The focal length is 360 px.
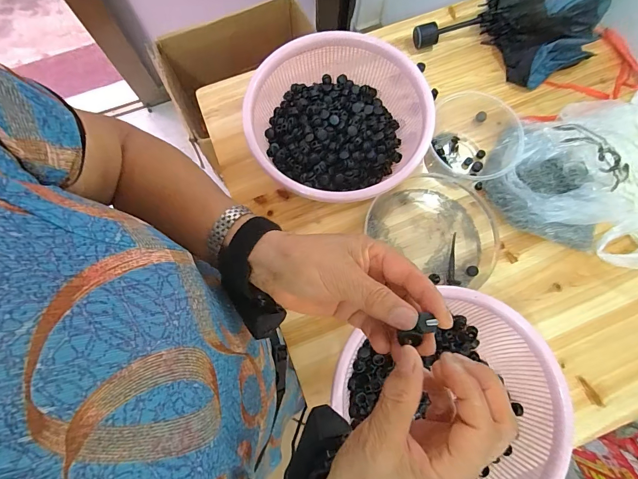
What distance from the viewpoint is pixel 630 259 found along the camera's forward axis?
53.3cm

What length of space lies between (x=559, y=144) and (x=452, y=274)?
25.3 centimetres

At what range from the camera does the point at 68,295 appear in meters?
0.166

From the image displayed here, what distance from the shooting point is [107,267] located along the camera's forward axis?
0.619ft

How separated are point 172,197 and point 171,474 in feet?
0.667

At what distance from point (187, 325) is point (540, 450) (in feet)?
1.692

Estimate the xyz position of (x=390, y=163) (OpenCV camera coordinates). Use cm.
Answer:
(11.9, -12.7, 59.2)

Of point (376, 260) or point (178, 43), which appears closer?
point (376, 260)

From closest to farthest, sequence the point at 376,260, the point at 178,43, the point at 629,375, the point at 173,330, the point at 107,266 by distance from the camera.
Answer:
the point at 107,266
the point at 173,330
the point at 376,260
the point at 629,375
the point at 178,43

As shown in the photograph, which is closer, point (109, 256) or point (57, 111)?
point (109, 256)

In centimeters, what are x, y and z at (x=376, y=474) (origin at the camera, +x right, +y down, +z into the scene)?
(3.3, 13.6, 20.5)

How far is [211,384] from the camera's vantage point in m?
0.240

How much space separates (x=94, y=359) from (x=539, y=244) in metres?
0.625

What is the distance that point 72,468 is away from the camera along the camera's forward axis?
5.98 inches

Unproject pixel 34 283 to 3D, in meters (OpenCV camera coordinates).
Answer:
(-0.126, 0.019, 0.157)

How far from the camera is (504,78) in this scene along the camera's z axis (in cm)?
66.0

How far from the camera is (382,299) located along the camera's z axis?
0.240 metres

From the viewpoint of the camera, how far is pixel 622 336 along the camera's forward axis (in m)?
0.540

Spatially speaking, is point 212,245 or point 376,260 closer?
point 376,260

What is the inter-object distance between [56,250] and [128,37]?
4.417 feet

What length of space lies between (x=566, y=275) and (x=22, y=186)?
2.211 ft

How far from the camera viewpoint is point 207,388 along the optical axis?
233mm

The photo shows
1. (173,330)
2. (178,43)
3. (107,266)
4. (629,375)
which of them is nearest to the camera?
(107,266)
